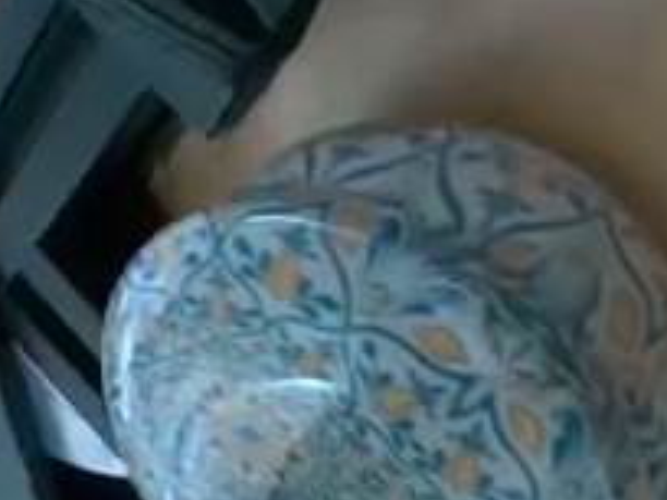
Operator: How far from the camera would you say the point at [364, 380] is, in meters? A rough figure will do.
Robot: approximately 0.10 m
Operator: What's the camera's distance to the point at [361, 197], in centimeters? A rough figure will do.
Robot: approximately 11 cm
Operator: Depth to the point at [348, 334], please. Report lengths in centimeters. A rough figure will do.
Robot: approximately 10 cm
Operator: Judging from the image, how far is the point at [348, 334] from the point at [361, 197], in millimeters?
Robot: approximately 13 mm
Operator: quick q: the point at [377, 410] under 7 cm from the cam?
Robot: no
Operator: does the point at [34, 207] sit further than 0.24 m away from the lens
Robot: no
